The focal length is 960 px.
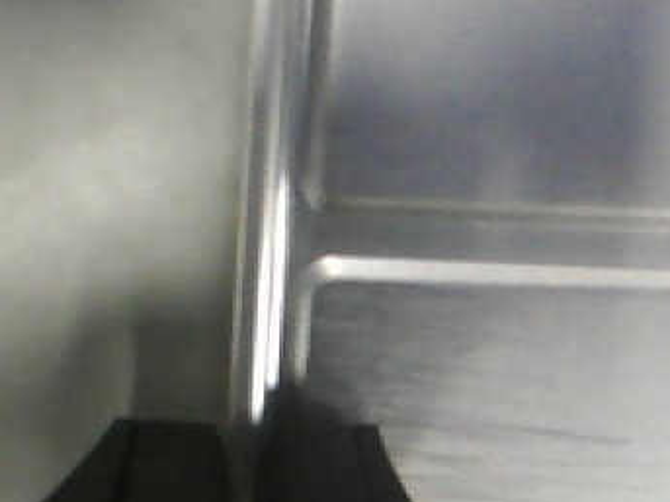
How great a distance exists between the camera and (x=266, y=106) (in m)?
0.112

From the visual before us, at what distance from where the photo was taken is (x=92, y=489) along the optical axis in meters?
0.091

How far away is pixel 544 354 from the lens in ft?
0.427

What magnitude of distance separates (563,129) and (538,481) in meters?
0.047

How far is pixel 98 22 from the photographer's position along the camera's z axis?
11.6 cm

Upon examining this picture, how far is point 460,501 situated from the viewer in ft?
0.440

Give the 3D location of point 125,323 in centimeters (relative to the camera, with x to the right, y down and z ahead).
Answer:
(-2.8, 1.0, 12.6)

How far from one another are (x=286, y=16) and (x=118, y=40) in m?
0.022

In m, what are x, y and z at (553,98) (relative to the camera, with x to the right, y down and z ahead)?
(0.026, -0.019, 0.124)

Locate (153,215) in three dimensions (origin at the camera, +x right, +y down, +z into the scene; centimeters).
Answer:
(-2.3, -0.5, 12.3)

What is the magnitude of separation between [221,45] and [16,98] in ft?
0.085

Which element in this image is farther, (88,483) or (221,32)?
(221,32)

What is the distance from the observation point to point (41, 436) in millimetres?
129

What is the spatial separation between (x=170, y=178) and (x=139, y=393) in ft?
0.098

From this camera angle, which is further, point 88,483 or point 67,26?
point 67,26

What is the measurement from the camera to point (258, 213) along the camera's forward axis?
0.373ft

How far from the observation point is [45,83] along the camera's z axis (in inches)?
4.58

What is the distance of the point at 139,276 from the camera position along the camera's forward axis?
0.408ft

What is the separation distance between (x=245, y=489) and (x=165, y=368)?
0.83 inches

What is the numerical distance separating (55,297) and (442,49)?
5.8cm

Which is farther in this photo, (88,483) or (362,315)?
(362,315)
